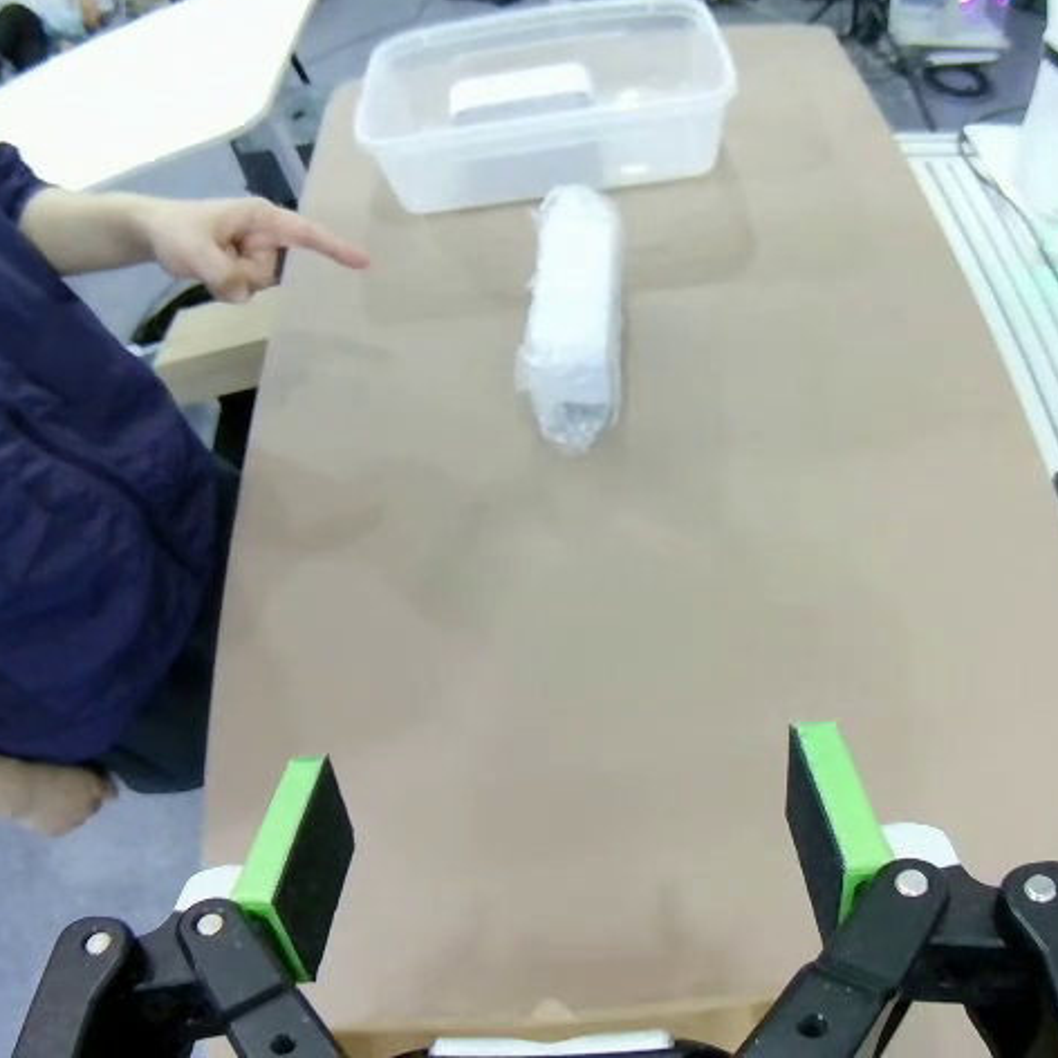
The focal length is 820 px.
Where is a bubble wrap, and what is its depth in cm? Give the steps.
Location: (565, 373)
Opposite edges: (527, 318), (621, 321)
Apparent size = √((621 - 527)² + (321 - 318)²) = 94 px
True size ≈ 6.4 cm
Distance = focal length · true size / apparent size = 820 · 6.4 / 94 = 55.8 cm
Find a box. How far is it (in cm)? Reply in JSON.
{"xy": [565, 117], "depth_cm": 59.9}
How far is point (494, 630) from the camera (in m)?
0.515
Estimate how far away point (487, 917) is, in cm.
43.2
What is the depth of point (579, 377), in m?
0.524
